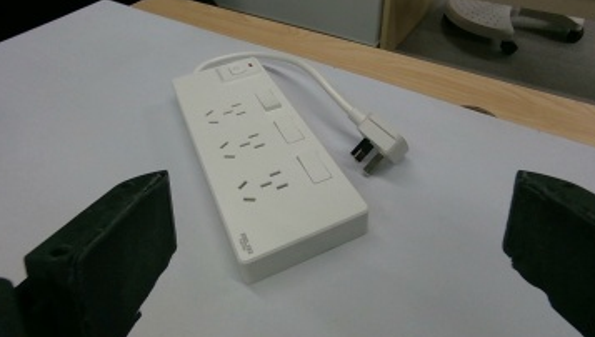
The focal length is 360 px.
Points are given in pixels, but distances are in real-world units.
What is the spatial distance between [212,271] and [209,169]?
2.75 inches

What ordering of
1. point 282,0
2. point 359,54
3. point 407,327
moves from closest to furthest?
point 407,327
point 359,54
point 282,0

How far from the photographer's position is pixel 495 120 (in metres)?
0.311

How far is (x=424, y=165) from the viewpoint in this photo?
0.918ft

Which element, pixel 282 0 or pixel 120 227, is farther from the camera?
pixel 282 0

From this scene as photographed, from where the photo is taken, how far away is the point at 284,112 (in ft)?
0.968

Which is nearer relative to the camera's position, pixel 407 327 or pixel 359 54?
pixel 407 327

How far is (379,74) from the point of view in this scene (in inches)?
16.15

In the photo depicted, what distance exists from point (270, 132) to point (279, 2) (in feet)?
5.123

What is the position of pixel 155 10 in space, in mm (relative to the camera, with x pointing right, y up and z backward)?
(-223, 249, -569)

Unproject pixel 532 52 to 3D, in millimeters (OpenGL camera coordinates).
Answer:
(1039, 512, -1554)

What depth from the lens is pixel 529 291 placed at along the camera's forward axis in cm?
20.7

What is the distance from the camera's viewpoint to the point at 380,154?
0.886ft

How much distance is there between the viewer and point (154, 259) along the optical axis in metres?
0.084

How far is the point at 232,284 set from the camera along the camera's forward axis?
8.70 inches

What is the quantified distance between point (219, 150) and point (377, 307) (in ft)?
0.496

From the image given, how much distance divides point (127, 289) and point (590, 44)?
2101 mm
